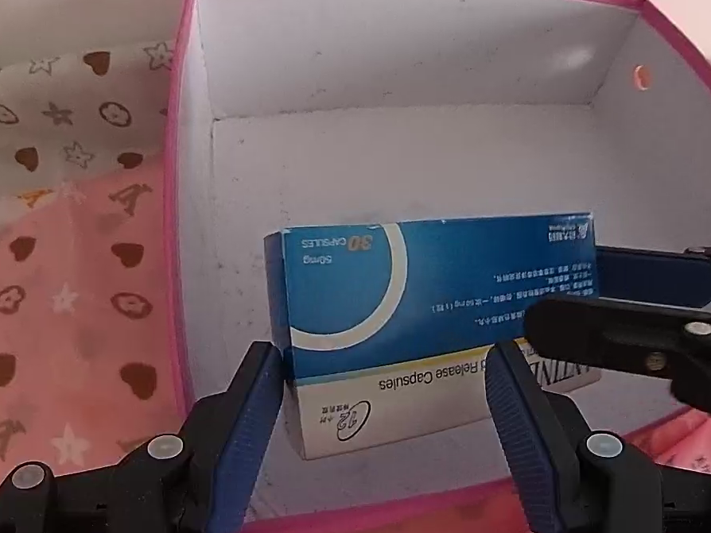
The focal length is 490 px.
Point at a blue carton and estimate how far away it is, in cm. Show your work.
Location: (386, 318)
Edge pixels: (428, 221), (445, 428)
Apparent span = √((445 − 428)² + (428 − 221)²) = 208 px
True span ≈ 5.6 cm
Depth = focal length × true span ÷ apparent span = 490 × 5.6 ÷ 208 = 13.2 cm
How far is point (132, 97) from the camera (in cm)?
24.7
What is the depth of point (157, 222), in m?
0.240
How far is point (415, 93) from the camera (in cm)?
30.0
